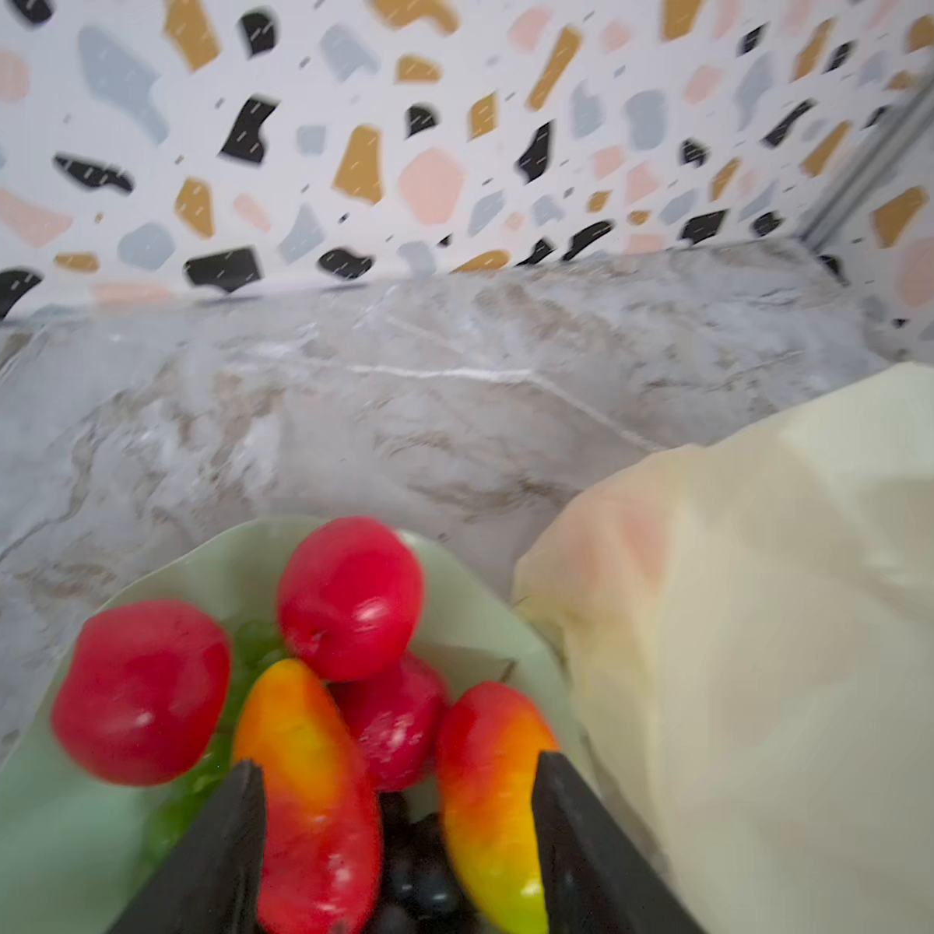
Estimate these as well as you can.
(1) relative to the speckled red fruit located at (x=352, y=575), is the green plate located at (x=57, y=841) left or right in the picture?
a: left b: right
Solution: a
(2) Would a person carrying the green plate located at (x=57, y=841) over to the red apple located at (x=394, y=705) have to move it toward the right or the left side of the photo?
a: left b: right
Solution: b
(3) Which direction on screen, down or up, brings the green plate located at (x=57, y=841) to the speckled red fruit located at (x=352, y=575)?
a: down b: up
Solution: b
